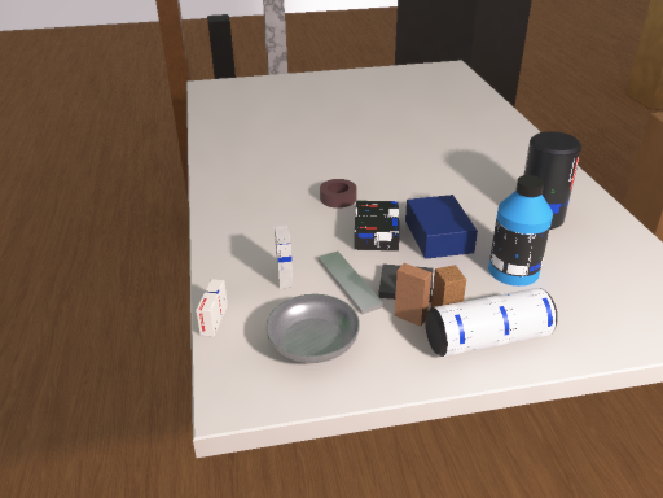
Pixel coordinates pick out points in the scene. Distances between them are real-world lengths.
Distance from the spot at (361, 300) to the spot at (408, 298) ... 7cm
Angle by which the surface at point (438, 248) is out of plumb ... 0°
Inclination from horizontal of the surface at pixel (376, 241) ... 90°
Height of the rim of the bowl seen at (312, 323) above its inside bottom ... 2cm
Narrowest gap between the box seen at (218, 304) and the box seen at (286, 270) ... 7cm
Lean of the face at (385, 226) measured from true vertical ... 88°
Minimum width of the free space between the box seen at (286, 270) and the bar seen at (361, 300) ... 4cm
